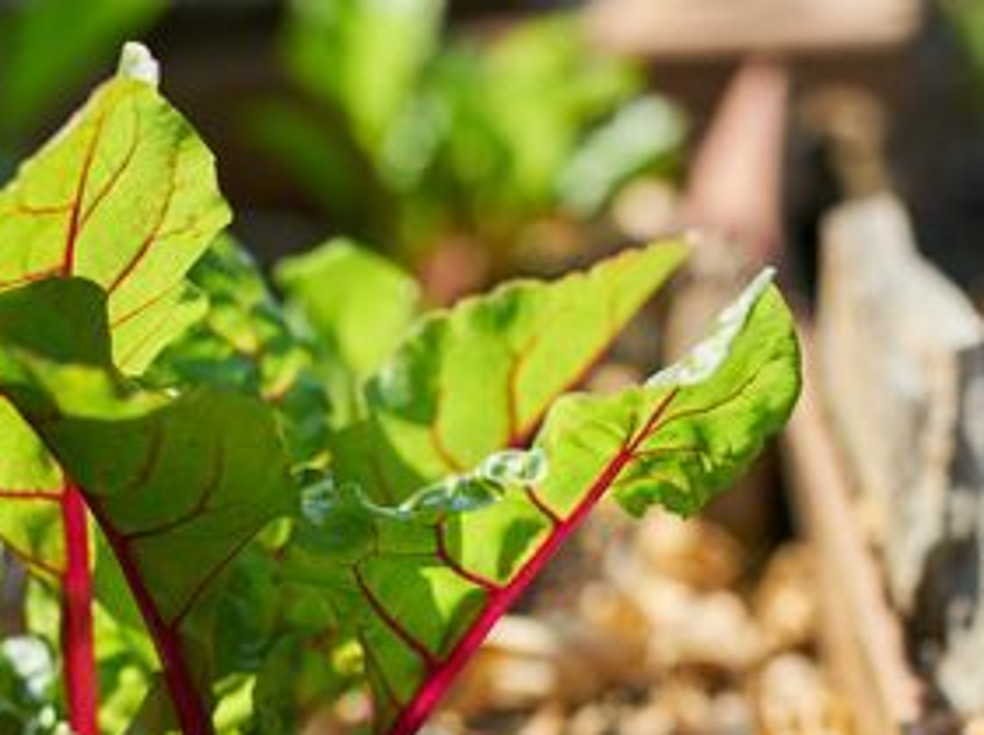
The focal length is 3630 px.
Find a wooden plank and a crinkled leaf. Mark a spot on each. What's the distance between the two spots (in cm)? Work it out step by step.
Wooden plank: pixel (824, 477), depth ≈ 81.4 cm
Crinkled leaf: pixel (541, 498), depth ≈ 60.1 cm
Difference across the image ≈ 8.6 cm
Depth difference = 81.4 − 60.1 = 21.3 cm
Straight-line distance = √(difference across the image² + depth difference²) = √(8.6² + 21.3²) = 23.0 cm
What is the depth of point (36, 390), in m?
0.555
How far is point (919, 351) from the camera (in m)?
0.757
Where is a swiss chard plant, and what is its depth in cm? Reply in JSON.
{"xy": [211, 533], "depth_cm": 58.9}
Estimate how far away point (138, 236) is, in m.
0.583
